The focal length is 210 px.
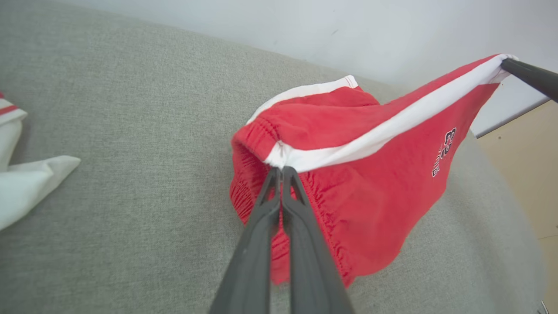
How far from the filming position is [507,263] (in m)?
0.31

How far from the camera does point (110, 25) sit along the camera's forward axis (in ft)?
0.68

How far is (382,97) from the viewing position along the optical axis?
1.233 feet

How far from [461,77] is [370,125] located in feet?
0.38

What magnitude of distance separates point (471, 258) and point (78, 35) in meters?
0.51

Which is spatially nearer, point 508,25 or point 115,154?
point 115,154

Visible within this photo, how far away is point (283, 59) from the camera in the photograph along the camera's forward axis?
301 millimetres

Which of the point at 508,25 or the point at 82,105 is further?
the point at 508,25

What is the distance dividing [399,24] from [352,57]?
0.12 meters

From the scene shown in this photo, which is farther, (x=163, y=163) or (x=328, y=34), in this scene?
(x=328, y=34)

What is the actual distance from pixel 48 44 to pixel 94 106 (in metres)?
0.08

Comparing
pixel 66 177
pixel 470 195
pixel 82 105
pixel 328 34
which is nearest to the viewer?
pixel 66 177

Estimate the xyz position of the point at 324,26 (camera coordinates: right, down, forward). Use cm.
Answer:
(9.8, -25.9, 44.2)

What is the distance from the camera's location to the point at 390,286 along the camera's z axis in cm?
19.0

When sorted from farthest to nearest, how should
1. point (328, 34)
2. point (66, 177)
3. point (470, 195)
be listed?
1. point (328, 34)
2. point (470, 195)
3. point (66, 177)

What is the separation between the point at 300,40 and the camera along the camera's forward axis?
460 mm

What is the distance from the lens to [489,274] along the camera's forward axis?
0.911ft

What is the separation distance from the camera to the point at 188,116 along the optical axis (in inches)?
7.12

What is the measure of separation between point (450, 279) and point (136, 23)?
1.467 feet

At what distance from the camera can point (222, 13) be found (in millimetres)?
380

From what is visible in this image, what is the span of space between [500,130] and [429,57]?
88.1 centimetres

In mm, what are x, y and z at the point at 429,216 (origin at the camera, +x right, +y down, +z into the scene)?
(187, 81, 256)

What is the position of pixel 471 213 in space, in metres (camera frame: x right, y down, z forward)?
(0.298, 0.096, 0.315)
